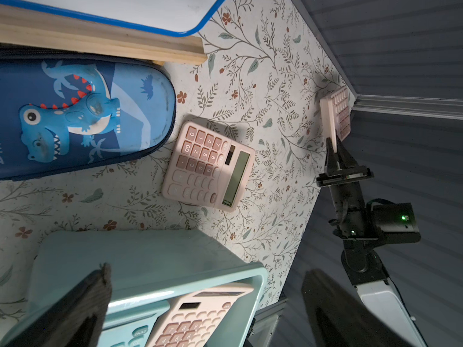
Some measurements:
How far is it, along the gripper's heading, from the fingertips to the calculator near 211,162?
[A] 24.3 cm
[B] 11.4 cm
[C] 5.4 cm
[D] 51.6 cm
[A]

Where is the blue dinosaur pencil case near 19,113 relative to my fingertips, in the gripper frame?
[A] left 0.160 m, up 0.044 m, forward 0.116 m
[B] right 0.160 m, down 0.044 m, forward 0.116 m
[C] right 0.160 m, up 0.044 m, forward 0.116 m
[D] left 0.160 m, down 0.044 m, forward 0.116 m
[A]

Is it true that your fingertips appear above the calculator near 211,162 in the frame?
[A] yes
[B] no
[B]

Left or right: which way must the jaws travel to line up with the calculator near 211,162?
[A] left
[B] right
[B]

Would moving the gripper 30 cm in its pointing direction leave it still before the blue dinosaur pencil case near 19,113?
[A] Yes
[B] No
[B]

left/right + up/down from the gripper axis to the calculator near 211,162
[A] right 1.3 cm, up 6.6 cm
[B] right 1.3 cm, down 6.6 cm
[B]

